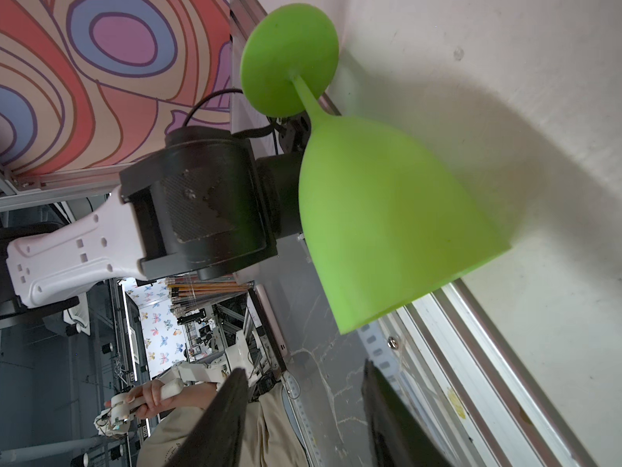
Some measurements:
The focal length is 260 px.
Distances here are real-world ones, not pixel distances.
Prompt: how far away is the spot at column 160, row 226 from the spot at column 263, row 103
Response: The distance is about 10.7 centimeters.

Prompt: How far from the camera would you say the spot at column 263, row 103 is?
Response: The camera is 18.9 centimeters from the spot at column 263, row 103.

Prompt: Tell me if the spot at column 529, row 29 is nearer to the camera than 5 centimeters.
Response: No.

